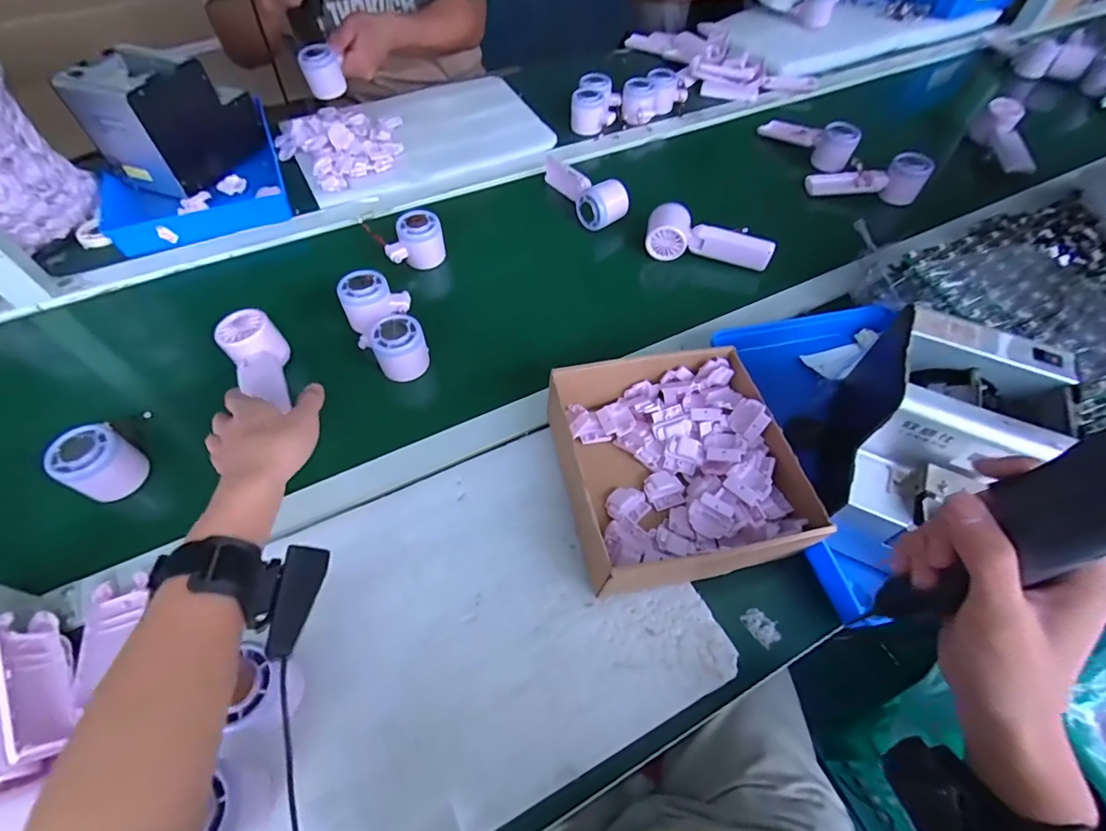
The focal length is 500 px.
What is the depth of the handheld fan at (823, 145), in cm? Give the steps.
Edges: (757, 132), (862, 135)
Actual size ≈ 18.0 cm
Size in the image = √((862 - 757)² + (135 - 132)²) = 105 px
Distance from the camera = focal length · actual size / size in the image = 500 · 18.0 / 105 = 85.7 cm
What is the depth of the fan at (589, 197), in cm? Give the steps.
Edges: (544, 179), (628, 210)
Actual size ≈ 13.5 cm
Size in the image = √((628 - 544)² + (210 - 179)²) = 90 px
Distance from the camera = focal length · actual size / size in the image = 500 · 13.5 / 90 = 75.0 cm
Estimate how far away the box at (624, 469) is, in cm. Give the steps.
Edges: (585, 566), (823, 505)
Actual size ≈ 23.4 cm
Size in the image = √((823 - 585)² + (566 - 505)²) = 246 px
Distance from the camera = focal length · actual size / size in the image = 500 · 23.4 / 246 = 47.6 cm
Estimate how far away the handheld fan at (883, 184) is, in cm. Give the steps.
Edges: (806, 192), (934, 163)
Actual size ≈ 21.0 cm
Size in the image = √((934 - 806)² + (192 - 163)²) = 131 px
Distance from the camera = focal length · actual size / size in the image = 500 · 21.0 / 131 = 80.2 cm
